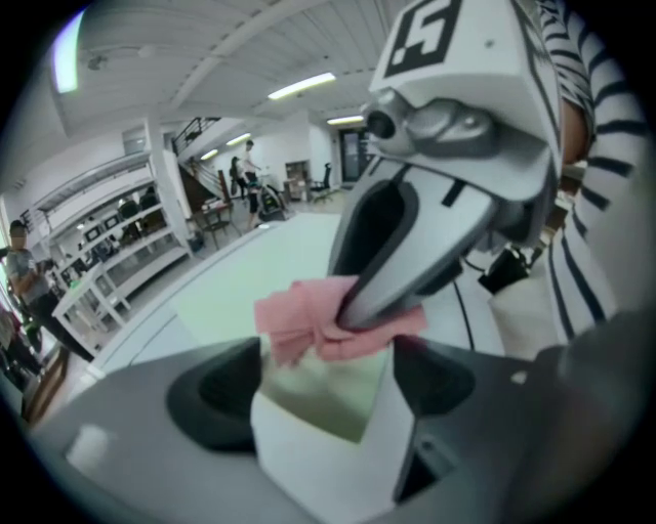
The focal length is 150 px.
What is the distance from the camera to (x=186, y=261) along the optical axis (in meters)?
2.021

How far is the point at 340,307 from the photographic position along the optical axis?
4.12 inches

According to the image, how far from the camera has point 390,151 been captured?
99 millimetres

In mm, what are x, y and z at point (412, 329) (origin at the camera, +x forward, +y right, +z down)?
(112, 68, 55)

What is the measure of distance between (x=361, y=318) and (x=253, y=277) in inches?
9.47

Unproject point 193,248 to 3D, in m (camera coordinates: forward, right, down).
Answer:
(2.247, -2.472, -0.265)

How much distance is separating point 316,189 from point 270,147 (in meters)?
2.131

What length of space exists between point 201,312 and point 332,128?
6.415 metres

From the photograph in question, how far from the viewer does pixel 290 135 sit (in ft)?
12.111

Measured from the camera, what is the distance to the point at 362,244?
0.121 m

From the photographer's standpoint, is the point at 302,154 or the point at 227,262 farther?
the point at 302,154

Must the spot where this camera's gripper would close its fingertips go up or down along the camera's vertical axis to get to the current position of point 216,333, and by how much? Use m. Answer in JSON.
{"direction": "down", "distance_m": 0.044}

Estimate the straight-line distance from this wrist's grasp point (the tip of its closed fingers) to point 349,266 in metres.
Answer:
0.052

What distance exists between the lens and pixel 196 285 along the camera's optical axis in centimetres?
26.1

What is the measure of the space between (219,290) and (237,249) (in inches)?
6.50

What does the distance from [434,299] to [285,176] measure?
17.777 feet

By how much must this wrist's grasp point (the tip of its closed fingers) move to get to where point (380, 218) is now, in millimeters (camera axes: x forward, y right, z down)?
(9, 33, -89)

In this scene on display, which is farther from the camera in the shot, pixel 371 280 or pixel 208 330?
pixel 208 330

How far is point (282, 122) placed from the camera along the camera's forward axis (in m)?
3.474

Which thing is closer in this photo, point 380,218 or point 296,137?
point 380,218

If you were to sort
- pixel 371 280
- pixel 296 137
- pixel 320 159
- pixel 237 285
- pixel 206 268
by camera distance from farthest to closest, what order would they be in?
pixel 320 159
pixel 296 137
pixel 206 268
pixel 237 285
pixel 371 280

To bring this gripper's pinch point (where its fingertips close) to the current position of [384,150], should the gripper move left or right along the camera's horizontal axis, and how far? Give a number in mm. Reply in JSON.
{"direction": "right", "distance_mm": 35}

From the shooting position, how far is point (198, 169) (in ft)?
13.981

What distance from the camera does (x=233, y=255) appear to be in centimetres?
35.3

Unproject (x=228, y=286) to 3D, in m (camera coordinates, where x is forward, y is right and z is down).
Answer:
(0.257, -0.191, 0.044)

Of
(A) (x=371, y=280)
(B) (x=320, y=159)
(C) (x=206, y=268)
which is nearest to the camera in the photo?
(A) (x=371, y=280)

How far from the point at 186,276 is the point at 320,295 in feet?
1.242
